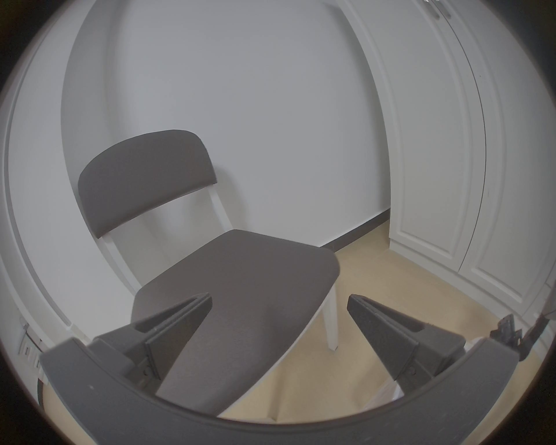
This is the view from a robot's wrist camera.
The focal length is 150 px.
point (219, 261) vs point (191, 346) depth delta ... 173 millimeters
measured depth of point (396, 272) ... 594 millimeters
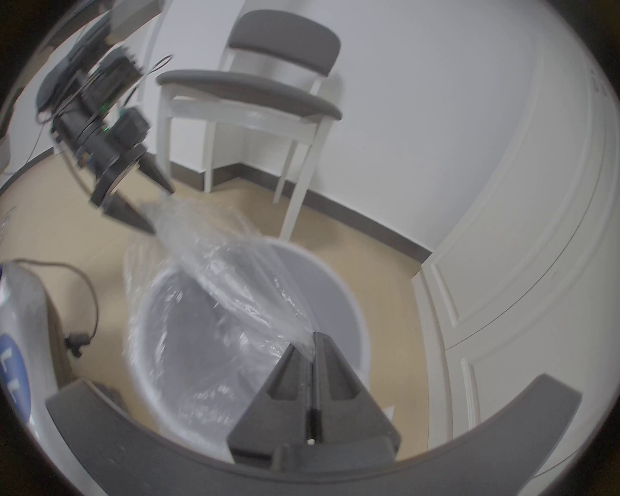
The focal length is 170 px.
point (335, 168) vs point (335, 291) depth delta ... 535 millimeters
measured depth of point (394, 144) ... 609 millimeters
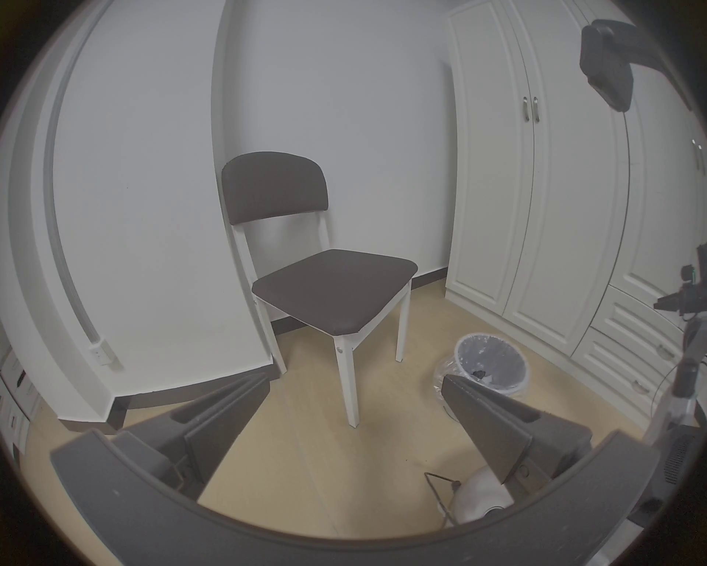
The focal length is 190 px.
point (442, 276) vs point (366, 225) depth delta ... 459 millimeters
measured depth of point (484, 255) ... 849 millimeters
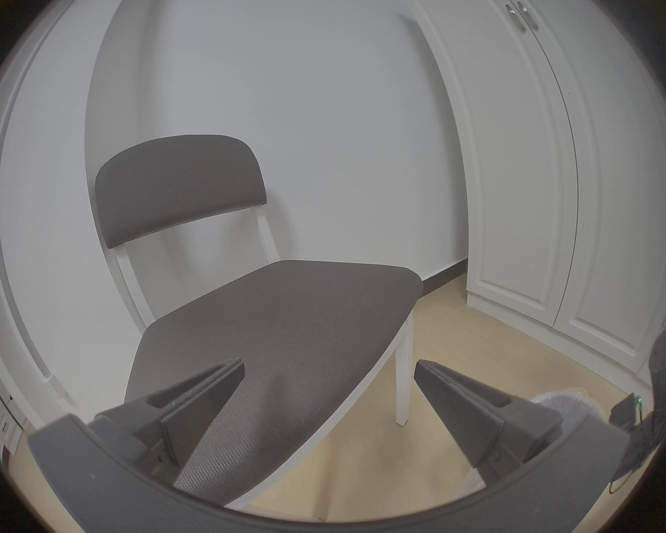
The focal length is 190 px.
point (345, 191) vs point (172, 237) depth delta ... 184 millimeters
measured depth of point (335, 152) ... 611 millimeters
